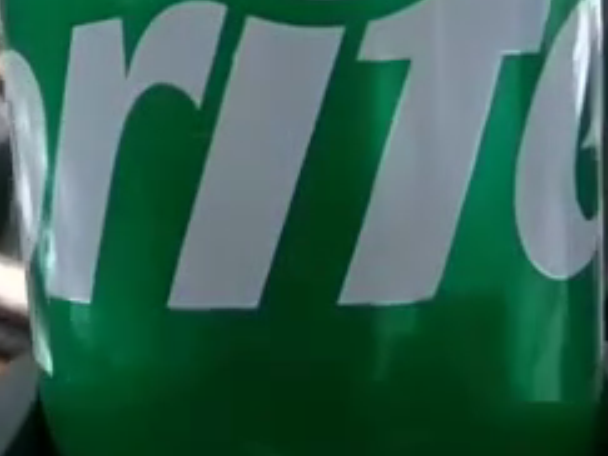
distance camera the green soda can at (314, 251)
Answer in meters.

approximately 0.069 m

distance camera pixel (449, 442)
Answer in meters.

approximately 0.074 m

distance camera pixel (396, 409)
Answer in meters.

approximately 0.072 m

distance camera pixel (326, 73)
Answer in meters.

approximately 0.068 m

